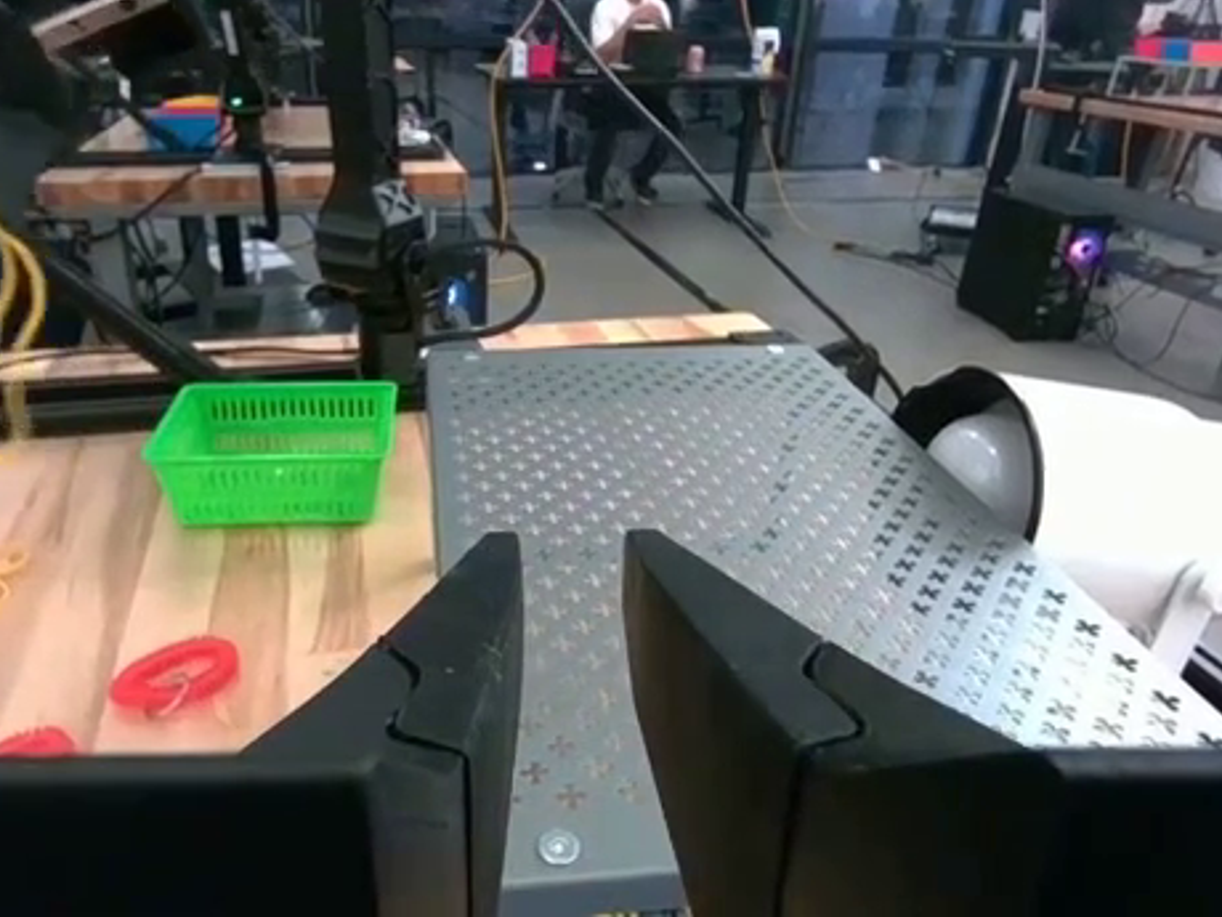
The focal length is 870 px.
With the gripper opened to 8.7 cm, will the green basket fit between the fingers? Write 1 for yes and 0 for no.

0

